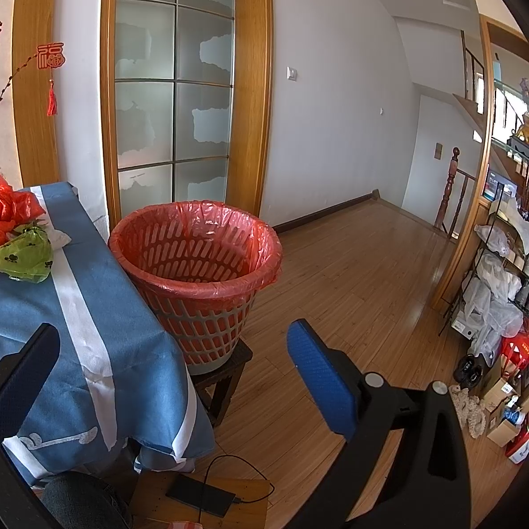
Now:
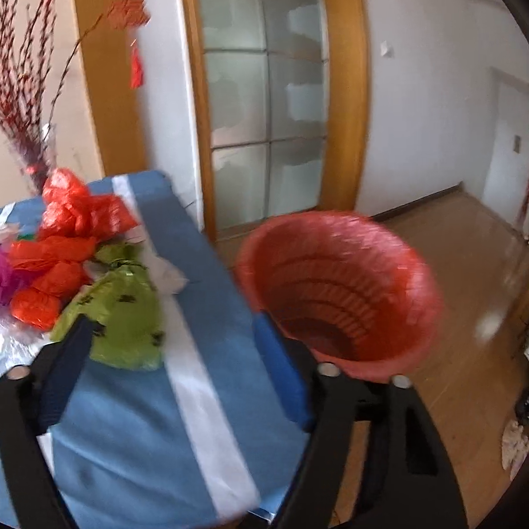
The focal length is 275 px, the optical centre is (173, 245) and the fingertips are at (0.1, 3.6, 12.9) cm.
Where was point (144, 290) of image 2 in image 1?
[42, 242]
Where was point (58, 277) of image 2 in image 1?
out of view
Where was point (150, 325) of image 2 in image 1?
[44, 258]
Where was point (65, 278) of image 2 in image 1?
out of view
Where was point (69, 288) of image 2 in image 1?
out of view
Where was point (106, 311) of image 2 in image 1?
[18, 249]
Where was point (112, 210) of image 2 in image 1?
[27, 202]
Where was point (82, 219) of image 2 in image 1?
[6, 208]
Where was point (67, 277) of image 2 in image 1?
out of view
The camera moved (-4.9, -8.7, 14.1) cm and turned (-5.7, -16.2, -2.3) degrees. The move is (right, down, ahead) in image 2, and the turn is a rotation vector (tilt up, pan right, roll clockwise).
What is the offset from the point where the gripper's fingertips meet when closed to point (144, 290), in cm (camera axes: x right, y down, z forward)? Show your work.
Match in image 1: (42, 242)
Lens distortion: noticeable, but triangulation still works here
Corrected for the turn = (42, 242) rotated by (5.7, 16.2, 2.3) degrees = (128, 212)
Disparity in y = 212 - 290 = -78 px
Pixels from centre = 212 - 245 = -33 px
Depth = (focal length * move down - pixels from centre * move ahead) / disparity = (275 * (-8.7) - (-33) * 14.1) / (-78) = (-2392.5 - (-465.3)) / (-78) = -1927.2 / (-78) = 24.7 cm
Right of the camera = (x - centre x) * depth / focal length = (144 - 173) * 24.7 / 275 = -2.6 cm
Down from the camera = (y - centre y) * depth / focal length = (290 - 245) * 24.7 / 275 = 4.0 cm
From the fingertips = (right, down, depth) - fingertips = (-2.6, 4.0, 24.7) - (0.1, 3.6, 12.9) = (-2.7, 0.4, 11.8) cm
Would the fingertips close on that exact spot? no
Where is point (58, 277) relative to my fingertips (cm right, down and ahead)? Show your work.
Match in image 1: out of view, so can't triangulate
Depth by eye: about 25.1 cm
Right of the camera: about -11.3 cm
Down from the camera: about 3.2 cm
From the fingertips = (right, down, depth) - fingertips = (-11.3, 3.2, 25.1) - (0.1, 3.6, 12.9) = (-11.4, -0.4, 12.2) cm
Would the fingertips close on that exact spot? no
